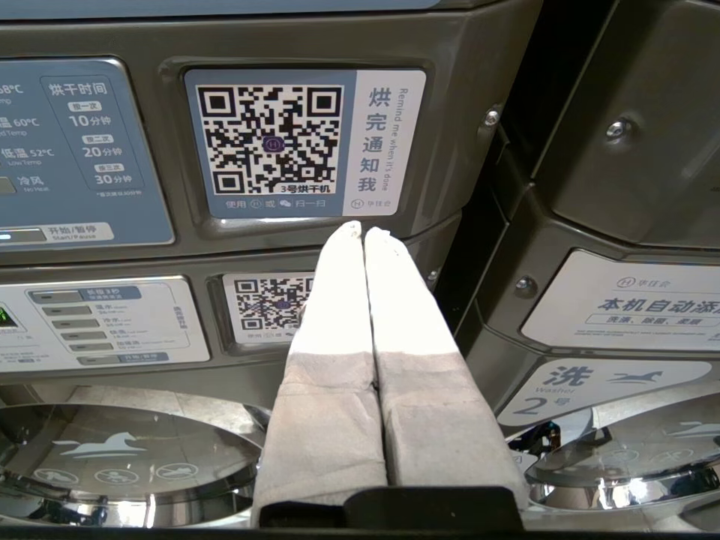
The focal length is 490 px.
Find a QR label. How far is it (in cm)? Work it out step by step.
Position in the image: (268, 122)
Edge pixels: (204, 140), (340, 140)
Apparent size = 340 - 204 = 136 px
True size ≈ 6.5 cm
Distance = focal length * true size / apparent size = 490 * 6.5 / 136 = 23.4 cm
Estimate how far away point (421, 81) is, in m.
0.225
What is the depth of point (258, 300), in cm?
33.5
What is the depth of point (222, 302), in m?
0.328
